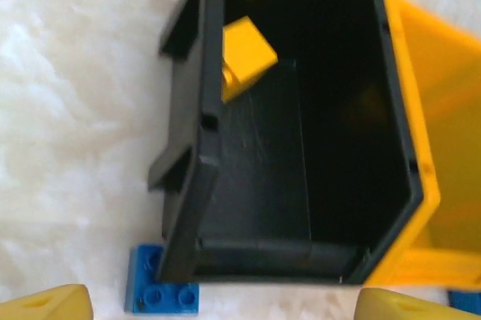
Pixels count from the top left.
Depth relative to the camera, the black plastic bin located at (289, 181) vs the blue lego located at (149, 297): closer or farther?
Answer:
Farther
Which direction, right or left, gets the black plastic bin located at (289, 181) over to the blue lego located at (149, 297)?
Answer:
Left
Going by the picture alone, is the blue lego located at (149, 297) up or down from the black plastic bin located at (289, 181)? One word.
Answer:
Down
